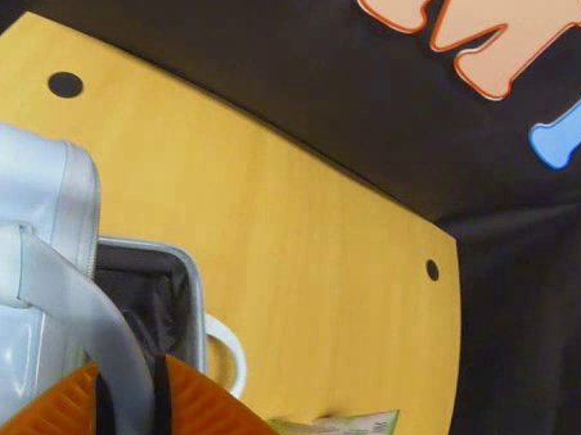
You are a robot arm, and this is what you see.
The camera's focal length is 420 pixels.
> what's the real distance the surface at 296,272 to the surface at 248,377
0.196m
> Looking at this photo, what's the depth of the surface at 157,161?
0.541m
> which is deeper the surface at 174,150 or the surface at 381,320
the surface at 381,320
